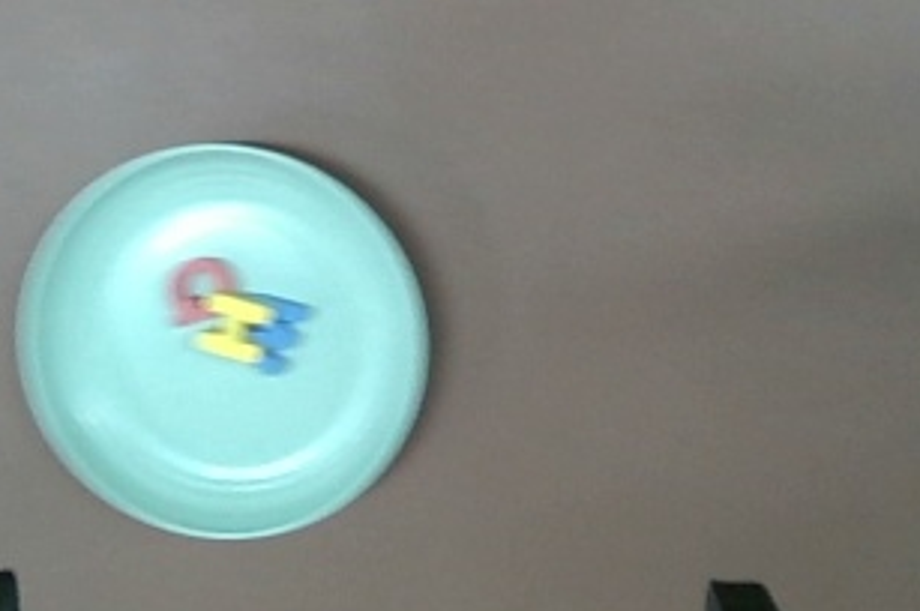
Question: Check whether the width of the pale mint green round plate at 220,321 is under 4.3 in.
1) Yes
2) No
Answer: 2)

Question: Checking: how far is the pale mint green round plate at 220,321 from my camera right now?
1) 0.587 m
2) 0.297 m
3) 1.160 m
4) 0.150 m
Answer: 1)

